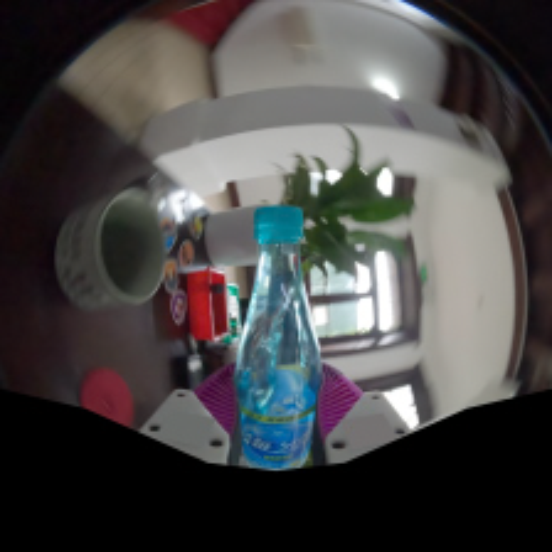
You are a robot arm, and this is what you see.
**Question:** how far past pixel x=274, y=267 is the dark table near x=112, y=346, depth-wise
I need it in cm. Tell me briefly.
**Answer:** The dark table near x=112, y=346 is 7.3 centimeters farther back.

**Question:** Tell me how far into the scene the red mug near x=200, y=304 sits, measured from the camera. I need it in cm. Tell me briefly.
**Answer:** 37.8 centimeters.

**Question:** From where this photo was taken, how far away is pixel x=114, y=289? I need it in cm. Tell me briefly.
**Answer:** Depth: 11.8 centimeters.

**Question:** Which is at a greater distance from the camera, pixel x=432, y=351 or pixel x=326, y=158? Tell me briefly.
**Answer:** Pixel x=432, y=351 is more distant.

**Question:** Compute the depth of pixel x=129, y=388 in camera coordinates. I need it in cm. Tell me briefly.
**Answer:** Estimated at 19.0 centimeters.

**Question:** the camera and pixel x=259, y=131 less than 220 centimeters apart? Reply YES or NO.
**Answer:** YES

